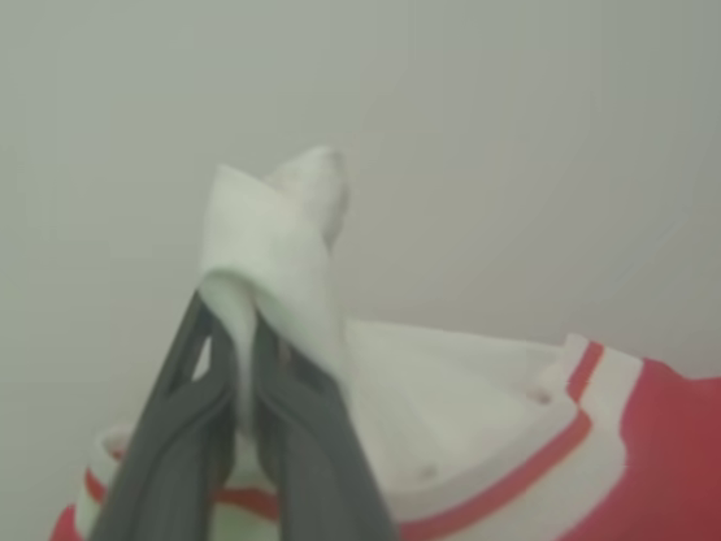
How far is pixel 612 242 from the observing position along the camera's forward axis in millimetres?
308

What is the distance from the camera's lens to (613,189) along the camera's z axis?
304 millimetres

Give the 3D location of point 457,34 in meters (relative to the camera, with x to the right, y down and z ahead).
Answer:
(0.041, -0.102, 0.279)

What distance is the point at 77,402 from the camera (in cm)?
27.6

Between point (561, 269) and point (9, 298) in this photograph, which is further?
point (561, 269)

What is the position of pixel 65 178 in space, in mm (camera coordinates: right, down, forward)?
(-126, -39, 256)

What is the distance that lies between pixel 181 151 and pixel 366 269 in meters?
0.097

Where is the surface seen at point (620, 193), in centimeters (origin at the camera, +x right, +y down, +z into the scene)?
(11.6, -3.5, 30.5)

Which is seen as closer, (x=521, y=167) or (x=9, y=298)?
(x=9, y=298)

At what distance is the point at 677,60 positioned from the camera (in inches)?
11.91

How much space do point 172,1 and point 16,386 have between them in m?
0.182

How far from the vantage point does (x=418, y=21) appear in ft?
0.900

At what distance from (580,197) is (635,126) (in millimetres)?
40

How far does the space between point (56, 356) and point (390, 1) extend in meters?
0.213

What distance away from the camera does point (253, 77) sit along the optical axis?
0.264m

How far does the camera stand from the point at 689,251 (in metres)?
0.316

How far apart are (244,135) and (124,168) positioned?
0.176 ft

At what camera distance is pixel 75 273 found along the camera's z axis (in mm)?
264

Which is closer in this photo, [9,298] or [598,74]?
[9,298]

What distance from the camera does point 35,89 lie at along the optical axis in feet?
0.813

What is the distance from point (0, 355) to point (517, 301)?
0.770ft
